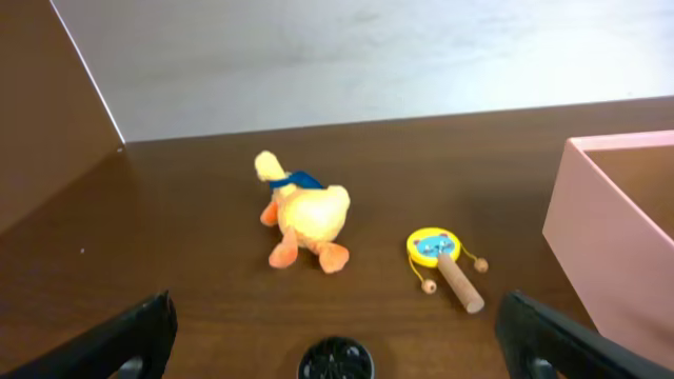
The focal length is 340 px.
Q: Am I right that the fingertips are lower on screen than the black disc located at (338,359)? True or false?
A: False.
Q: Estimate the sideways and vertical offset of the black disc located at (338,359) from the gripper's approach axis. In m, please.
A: Move the gripper 0.001m right and 0.135m down.
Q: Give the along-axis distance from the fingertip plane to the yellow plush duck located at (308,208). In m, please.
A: 0.222m in the pointing direction.
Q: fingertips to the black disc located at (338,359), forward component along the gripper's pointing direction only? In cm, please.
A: 8.8cm forward.
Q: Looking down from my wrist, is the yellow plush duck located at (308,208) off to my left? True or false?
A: true
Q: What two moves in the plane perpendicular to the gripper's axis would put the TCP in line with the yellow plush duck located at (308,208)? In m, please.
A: Move the gripper 0.030m left and 0.092m down.
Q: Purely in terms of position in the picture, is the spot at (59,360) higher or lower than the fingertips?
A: The spot at (59,360) is lower in the picture.
